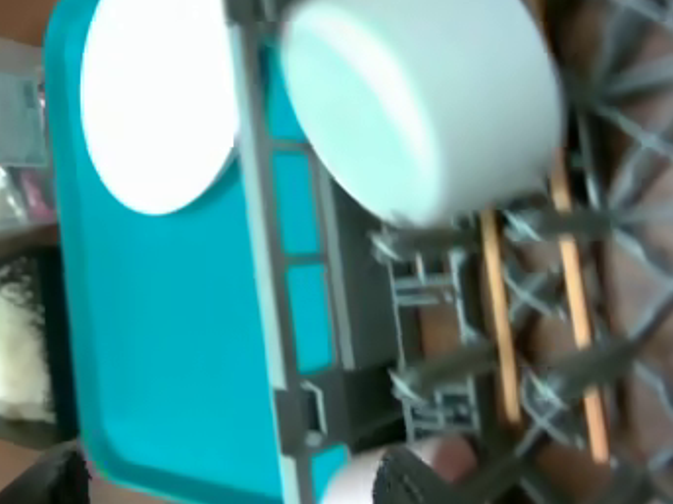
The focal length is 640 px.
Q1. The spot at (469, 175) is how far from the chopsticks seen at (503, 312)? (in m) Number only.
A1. 0.088

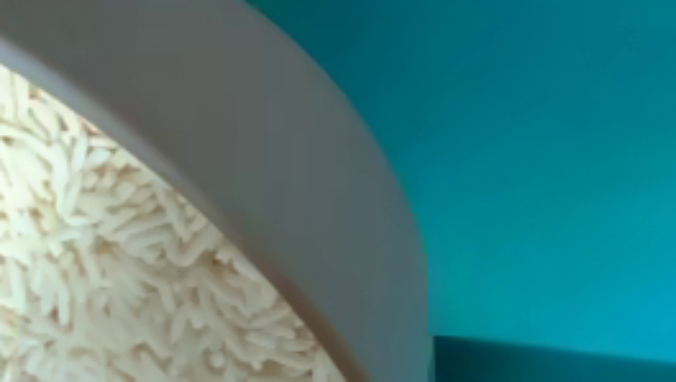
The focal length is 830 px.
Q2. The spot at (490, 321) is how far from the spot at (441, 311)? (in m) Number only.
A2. 0.015

